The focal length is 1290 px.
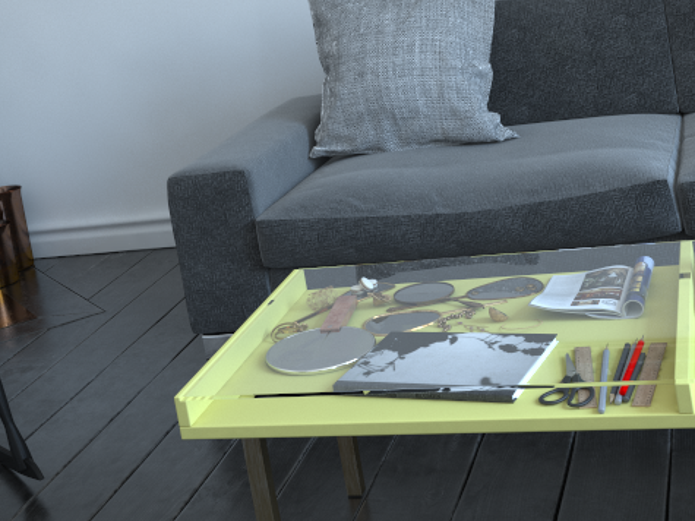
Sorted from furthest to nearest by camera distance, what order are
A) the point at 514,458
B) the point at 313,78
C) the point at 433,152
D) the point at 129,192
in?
the point at 129,192 → the point at 313,78 → the point at 433,152 → the point at 514,458

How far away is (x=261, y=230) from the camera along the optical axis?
309 centimetres

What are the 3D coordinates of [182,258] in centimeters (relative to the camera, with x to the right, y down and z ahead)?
(-41, 0, 320)

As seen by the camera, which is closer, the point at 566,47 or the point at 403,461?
the point at 403,461

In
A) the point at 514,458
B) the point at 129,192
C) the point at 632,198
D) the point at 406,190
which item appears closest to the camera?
the point at 514,458

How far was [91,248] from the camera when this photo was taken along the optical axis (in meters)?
4.56

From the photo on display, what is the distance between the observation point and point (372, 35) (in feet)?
11.3

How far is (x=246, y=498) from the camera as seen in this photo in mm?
2523

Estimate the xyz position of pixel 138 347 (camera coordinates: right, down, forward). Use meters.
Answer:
(-0.56, 0.23, 3.48)

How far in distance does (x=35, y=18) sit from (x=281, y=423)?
113 inches

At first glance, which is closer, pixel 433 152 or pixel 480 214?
pixel 480 214

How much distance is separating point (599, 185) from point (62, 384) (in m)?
1.41

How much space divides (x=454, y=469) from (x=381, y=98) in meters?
1.19

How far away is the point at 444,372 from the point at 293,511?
28.1ft

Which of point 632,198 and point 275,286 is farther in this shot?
point 275,286

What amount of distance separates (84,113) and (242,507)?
7.49 ft

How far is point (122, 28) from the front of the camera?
4302mm

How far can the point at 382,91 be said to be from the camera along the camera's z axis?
3.39 meters

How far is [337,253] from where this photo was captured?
10.0 feet

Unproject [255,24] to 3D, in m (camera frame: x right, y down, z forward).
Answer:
(-0.30, -0.77, 4.18)

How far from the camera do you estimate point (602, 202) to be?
286 cm

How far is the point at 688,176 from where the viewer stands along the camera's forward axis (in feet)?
9.33

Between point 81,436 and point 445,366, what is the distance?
818cm
